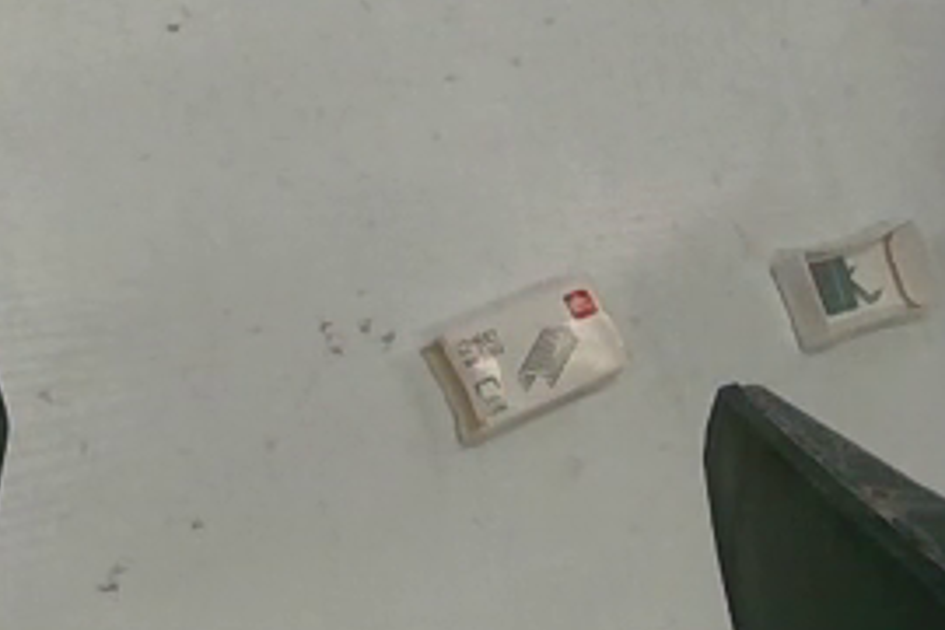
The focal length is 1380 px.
How long would the small white box seen at (530, 355) be if I held it up to a ruler? Roughly is fine.
Roughly 5 cm
How wide must the gripper open to fit around the small white box seen at (530, 355)? Roughly is fine.
Roughly 3 cm
distance camera the small white box seen at (530, 355)
Roughly is fine.
Roughly 39 cm
